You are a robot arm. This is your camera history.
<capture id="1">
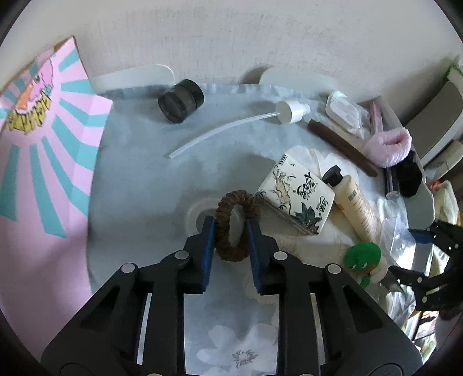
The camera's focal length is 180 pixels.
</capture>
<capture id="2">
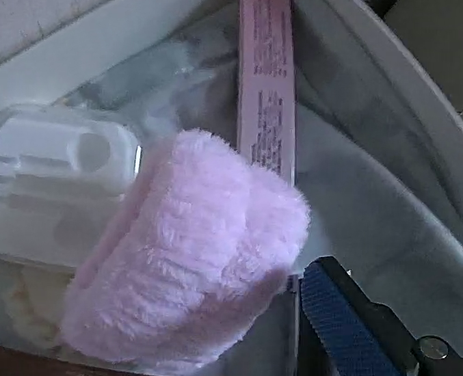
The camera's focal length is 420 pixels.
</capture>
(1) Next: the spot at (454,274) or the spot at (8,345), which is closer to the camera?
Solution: the spot at (8,345)
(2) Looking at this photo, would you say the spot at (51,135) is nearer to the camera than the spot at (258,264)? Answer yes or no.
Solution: no
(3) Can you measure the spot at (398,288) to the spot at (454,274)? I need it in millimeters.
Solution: 28 mm
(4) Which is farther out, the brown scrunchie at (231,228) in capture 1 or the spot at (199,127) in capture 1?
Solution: the spot at (199,127) in capture 1
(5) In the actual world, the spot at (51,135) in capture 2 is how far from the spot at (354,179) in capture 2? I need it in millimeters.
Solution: 122 mm
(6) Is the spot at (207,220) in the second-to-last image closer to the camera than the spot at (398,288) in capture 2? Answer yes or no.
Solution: yes
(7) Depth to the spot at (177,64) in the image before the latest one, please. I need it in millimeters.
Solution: 153 mm
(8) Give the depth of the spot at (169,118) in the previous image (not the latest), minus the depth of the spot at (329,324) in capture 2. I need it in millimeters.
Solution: 53 mm
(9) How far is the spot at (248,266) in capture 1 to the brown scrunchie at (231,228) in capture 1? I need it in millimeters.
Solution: 30 mm
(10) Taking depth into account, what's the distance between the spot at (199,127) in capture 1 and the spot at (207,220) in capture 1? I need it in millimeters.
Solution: 89 mm
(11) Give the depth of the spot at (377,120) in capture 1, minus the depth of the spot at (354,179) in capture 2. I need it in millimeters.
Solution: 28 mm
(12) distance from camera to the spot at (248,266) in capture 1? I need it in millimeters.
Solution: 116 mm
